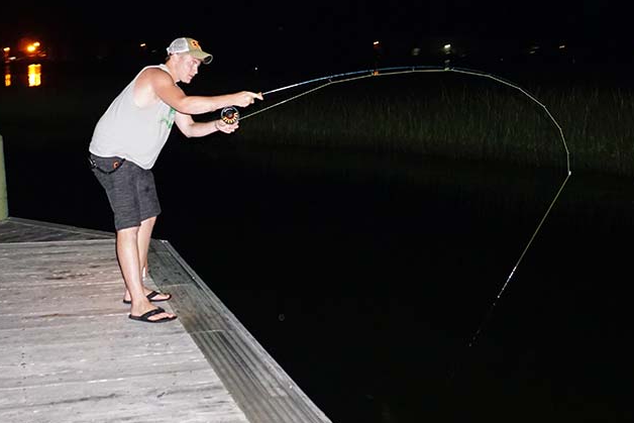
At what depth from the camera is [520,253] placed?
9.48 meters

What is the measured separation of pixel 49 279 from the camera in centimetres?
544

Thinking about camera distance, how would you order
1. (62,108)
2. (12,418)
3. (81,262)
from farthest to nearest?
1. (62,108)
2. (81,262)
3. (12,418)

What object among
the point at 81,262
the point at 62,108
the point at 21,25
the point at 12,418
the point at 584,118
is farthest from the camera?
the point at 21,25

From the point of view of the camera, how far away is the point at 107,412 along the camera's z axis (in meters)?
3.48

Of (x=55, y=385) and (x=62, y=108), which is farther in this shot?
(x=62, y=108)

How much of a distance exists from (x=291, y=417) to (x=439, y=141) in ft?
39.1

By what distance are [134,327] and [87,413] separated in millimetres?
1077

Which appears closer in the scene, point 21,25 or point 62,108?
point 62,108

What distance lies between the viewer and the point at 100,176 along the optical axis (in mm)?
4447

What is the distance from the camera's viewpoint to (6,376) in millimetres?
3856

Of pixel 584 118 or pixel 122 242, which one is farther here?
pixel 584 118

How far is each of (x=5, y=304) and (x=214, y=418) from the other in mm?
2096

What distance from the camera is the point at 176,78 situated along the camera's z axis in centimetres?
426

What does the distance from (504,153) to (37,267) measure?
9.92 m

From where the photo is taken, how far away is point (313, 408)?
362 cm

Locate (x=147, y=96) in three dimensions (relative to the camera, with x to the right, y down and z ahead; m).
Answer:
(-0.87, -0.60, 4.12)

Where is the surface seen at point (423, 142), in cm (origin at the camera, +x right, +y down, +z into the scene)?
(206, -133, 1516)

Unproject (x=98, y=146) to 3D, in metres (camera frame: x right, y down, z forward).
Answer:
(-1.17, -0.35, 4.31)

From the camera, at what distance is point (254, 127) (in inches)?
698

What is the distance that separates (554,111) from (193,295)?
10070 mm

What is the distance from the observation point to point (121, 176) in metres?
4.35

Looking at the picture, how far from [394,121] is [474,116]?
183 cm
